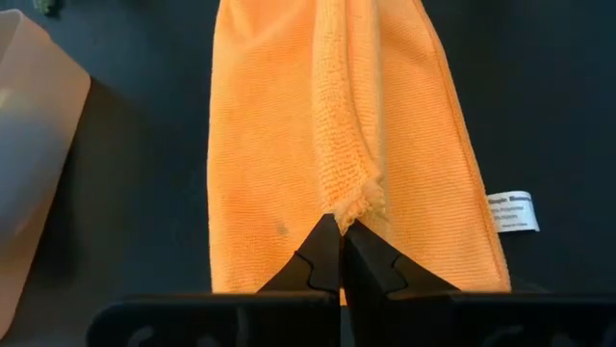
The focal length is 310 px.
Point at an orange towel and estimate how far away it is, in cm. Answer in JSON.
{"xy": [339, 138], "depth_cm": 13.5}
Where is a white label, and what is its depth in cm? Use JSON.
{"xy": [512, 208], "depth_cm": 16.4}
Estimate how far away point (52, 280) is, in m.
0.233
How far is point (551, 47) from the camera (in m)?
0.194
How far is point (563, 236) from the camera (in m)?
0.159
